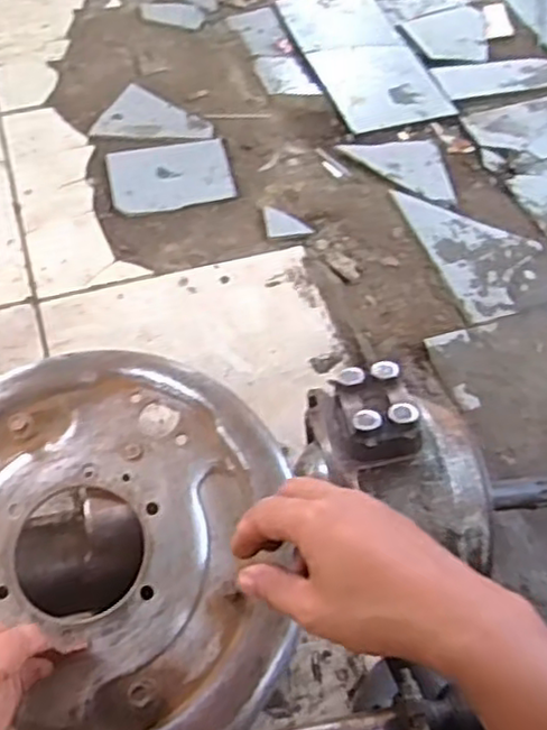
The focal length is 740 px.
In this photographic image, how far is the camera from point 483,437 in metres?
0.971

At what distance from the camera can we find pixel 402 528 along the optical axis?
39.1 centimetres

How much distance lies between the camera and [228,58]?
133.3cm

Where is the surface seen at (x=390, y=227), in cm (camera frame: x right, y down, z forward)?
(17.3, -20.7, 114.0)

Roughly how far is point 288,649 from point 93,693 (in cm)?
12.5

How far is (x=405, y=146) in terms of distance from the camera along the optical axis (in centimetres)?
123.0

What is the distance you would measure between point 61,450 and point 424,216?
2.538 feet

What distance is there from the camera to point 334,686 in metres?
0.797

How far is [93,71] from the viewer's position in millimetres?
1271

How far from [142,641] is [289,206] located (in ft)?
2.688

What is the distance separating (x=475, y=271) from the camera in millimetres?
1101

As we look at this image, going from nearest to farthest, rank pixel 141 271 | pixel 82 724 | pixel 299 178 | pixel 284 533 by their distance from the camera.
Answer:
pixel 284 533 < pixel 82 724 < pixel 141 271 < pixel 299 178

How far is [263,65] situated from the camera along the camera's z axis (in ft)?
4.384

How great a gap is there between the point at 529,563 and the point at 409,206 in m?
0.551

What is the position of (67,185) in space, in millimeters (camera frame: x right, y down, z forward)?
(-321, -279, 1132)

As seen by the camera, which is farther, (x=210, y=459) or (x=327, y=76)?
(x=327, y=76)

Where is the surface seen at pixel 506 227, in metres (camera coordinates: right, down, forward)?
(0.343, -0.205, 1.151)

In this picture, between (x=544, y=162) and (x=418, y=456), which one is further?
(x=544, y=162)

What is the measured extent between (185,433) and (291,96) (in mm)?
896

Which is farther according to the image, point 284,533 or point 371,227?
point 371,227

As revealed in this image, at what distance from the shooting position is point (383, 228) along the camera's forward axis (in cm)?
113.9

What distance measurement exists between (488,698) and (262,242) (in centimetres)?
85.1

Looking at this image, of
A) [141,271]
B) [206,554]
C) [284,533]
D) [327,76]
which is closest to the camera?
[284,533]
